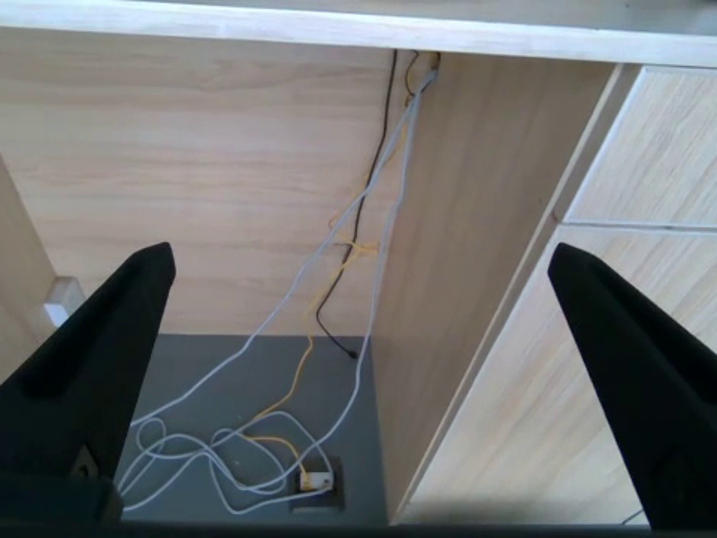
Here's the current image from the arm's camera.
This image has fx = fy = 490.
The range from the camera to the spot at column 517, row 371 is 554 mm.
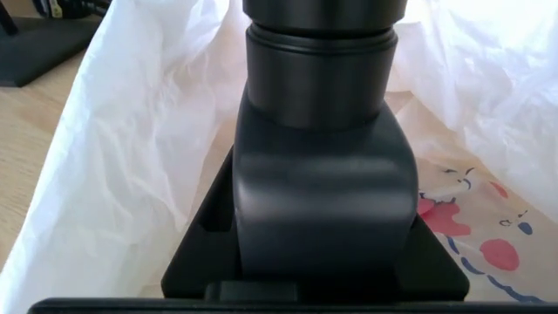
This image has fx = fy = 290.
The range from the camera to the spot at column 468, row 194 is 188 mm.
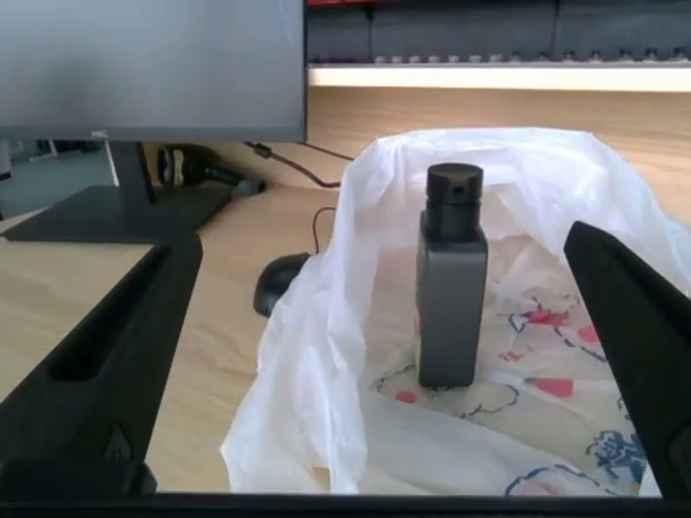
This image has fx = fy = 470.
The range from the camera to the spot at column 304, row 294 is 345 mm.
